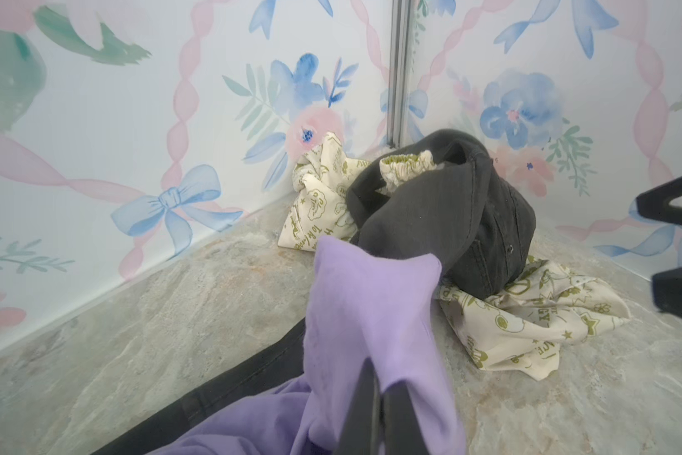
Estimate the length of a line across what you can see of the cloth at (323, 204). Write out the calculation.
Actual span ≈ 17.5 cm
Opposite edges: (314, 250), (337, 138)
Span in the image = √((337 - 314)² + (250 - 138)²) = 114 px
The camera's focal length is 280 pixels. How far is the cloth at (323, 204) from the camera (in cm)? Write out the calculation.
Distance from the camera = focal length · actual span / span in the image = 280 · 17.5 / 114 = 43.0 cm
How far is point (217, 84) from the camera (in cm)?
40.7
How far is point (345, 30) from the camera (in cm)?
52.7
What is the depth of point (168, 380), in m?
0.315
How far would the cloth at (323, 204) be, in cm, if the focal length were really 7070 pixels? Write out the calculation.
Distance from the camera = focal length · actual span / span in the image = 7070 · 17.5 / 114 = 1085.3 cm
